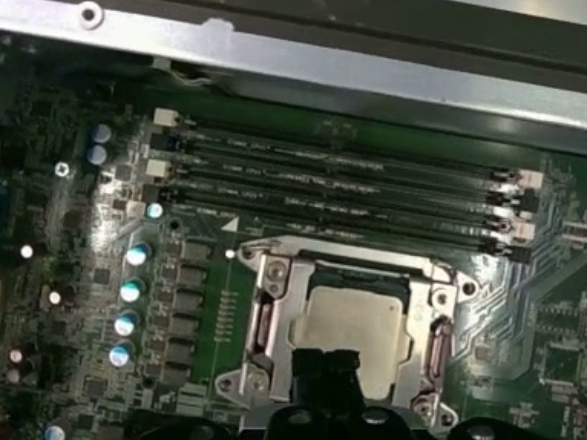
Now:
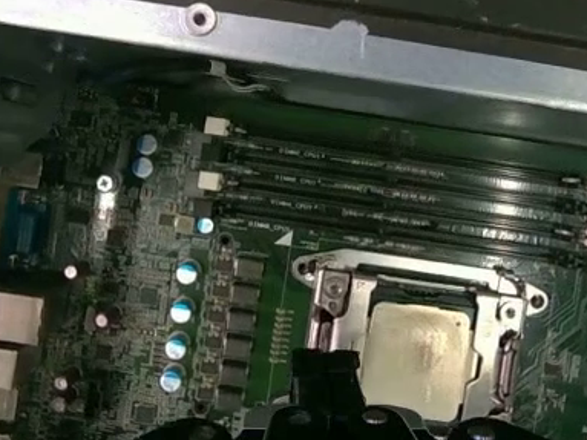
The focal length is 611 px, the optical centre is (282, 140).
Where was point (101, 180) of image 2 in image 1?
[59, 166]
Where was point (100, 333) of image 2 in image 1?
[55, 310]
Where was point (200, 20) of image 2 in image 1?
[88, 16]
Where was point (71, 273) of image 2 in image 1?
[27, 253]
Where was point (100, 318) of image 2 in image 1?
[53, 294]
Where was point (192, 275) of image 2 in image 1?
[141, 256]
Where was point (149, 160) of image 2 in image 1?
[103, 148]
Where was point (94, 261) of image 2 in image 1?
[50, 242]
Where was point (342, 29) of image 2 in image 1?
[211, 26]
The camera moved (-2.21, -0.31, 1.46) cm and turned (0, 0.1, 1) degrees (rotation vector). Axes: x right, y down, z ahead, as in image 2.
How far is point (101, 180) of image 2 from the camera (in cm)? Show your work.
Same point in image 1: (59, 166)
Lens distortion: small
Corrected for the turn = (59, 166) rotated by (0, -0.1, -1) degrees = (58, 170)
Parallax in x = 58 − 101 = -43 px
Pixels from centre = 58 − 282 = -224 px
Depth = (focal length × move right − pixels from centre × move ahead) ÷ parallax = (611 × (-2.21) − (-224) × 1.46) ÷ (-43) = (-1350.31 − (-327.04)) ÷ (-43) = -1023.27 ÷ (-43) = 23.8 cm
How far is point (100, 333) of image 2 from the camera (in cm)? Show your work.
Same point in image 1: (55, 310)
Lens distortion: small
Corrected for the turn = (55, 310) rotated by (0, -0.1, -1) degrees = (57, 314)
Parallax in x = 57 − 100 = -43 px
Pixels from centre = 57 − 282 = -225 px
Depth = (focal length × move right − pixels from centre × move ahead) ÷ parallax = (611 × (-2.21) − (-225) × 1.46) ÷ (-43) = (-1350.31 − (-328.5)) ÷ (-43) = -1021.81 ÷ (-43) = 23.8 cm
